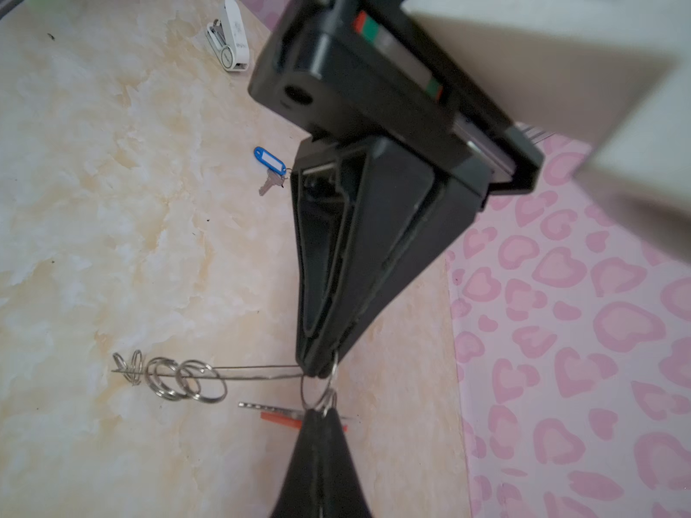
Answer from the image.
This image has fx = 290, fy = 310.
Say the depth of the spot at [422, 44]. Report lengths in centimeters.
7.8
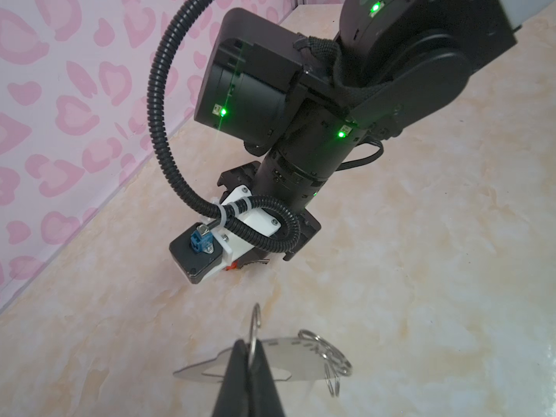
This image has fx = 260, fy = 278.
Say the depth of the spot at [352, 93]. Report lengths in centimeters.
15.7
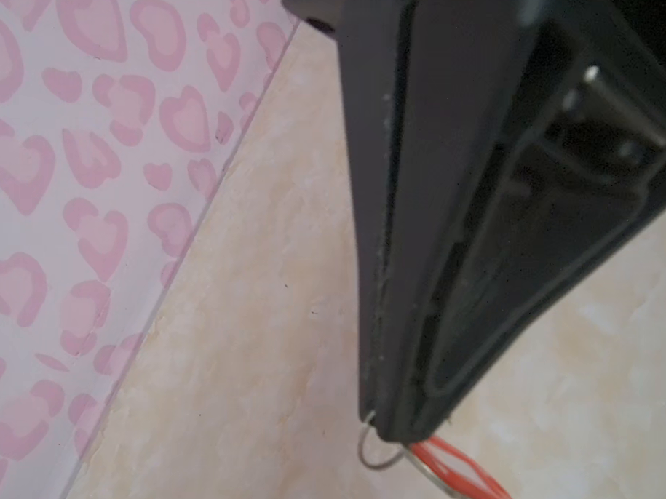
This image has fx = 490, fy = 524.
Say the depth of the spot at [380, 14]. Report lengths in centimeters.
8.7
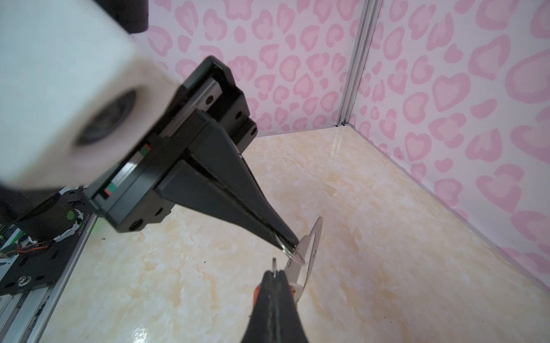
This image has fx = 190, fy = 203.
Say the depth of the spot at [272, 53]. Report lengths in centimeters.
57.6
